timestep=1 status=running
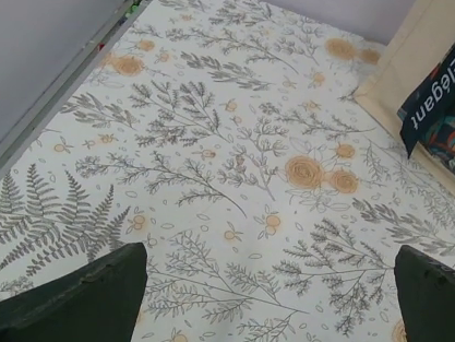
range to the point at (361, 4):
53 centimetres
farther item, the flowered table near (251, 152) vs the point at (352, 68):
the point at (352, 68)
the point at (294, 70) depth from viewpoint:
50 centimetres
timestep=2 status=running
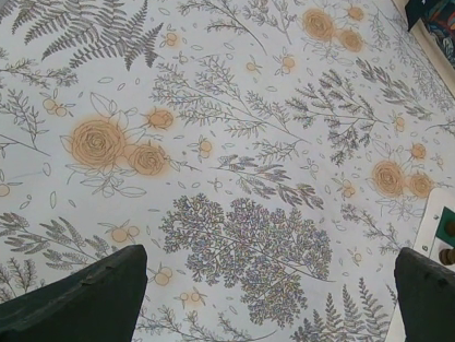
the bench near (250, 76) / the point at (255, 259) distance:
18 centimetres
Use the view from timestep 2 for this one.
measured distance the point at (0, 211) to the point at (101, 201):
7 centimetres
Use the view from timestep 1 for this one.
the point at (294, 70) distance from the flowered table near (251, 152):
14 centimetres
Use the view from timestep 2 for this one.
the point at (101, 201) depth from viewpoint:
35 centimetres
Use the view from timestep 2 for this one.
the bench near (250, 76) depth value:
42 centimetres
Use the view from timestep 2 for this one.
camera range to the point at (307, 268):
37 centimetres
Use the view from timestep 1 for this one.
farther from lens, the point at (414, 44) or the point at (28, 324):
the point at (414, 44)
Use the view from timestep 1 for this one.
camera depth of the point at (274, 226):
38 centimetres
